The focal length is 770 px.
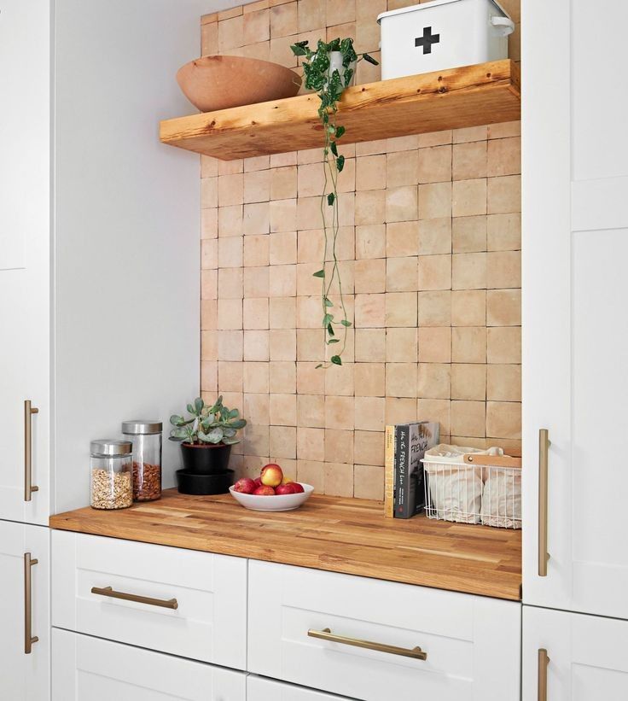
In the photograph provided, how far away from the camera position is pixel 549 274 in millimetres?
1404

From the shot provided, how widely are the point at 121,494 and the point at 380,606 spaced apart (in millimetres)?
852

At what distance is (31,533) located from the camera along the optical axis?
6.64 feet

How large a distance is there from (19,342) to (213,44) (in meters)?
1.18

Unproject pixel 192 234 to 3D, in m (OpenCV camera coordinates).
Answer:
(-0.40, -0.38, 2.52)

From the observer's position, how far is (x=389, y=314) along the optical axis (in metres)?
2.20

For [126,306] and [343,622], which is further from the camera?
[126,306]

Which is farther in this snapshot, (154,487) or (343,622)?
(154,487)

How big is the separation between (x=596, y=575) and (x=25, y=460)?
1416 millimetres

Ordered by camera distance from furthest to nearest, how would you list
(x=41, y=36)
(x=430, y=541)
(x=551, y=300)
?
(x=41, y=36), (x=430, y=541), (x=551, y=300)

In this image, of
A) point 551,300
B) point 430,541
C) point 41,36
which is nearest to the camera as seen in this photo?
point 551,300

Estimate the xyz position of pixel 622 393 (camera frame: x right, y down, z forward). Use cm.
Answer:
(54, 7, 134)

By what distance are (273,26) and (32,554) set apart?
172 cm

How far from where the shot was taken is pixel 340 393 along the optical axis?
2285mm

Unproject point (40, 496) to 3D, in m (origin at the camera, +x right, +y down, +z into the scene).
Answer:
(-0.72, 0.38, 2.02)

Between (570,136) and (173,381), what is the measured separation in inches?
57.8

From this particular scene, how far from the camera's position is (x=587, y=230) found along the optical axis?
4.51 ft

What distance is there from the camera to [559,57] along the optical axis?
139cm

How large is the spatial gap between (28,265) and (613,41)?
4.90 ft

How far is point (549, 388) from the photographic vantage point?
1.41 meters

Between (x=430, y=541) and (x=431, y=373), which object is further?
(x=431, y=373)

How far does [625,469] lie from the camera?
1.34m

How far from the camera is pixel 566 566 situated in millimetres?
1387
